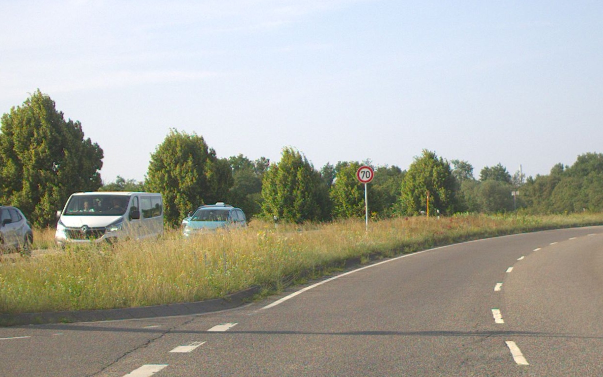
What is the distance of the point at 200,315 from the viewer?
2353 centimetres

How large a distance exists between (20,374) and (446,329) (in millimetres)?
7126

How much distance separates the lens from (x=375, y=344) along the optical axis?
62.4 feet

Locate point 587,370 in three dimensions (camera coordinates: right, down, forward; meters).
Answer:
(2.74, 1.73, 16.02)

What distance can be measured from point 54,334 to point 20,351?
87.6 inches

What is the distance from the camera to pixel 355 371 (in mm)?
15808

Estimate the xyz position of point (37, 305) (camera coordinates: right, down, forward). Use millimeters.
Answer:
(-3386, 1485, 21681)

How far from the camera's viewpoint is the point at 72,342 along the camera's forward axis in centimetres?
1874

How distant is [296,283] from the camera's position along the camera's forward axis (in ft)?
101

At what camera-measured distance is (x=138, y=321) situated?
22.1 m

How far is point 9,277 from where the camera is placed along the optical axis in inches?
943

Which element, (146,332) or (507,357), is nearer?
(507,357)

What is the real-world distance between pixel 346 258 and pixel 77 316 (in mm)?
20365

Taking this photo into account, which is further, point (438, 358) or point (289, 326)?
point (289, 326)

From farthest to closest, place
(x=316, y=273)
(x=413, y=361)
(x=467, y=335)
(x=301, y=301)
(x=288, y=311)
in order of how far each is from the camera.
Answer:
(x=316, y=273), (x=301, y=301), (x=288, y=311), (x=467, y=335), (x=413, y=361)

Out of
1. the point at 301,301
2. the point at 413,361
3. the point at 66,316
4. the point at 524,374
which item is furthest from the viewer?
the point at 301,301

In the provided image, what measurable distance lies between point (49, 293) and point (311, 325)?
3541 mm

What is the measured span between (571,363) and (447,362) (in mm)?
1243

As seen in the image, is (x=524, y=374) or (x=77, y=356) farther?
(x=77, y=356)

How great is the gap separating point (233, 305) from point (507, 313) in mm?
4165

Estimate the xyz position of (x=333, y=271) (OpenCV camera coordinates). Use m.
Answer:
(0.71, 1.81, 37.09)

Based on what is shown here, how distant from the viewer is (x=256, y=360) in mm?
16986

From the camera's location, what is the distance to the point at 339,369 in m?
16.1
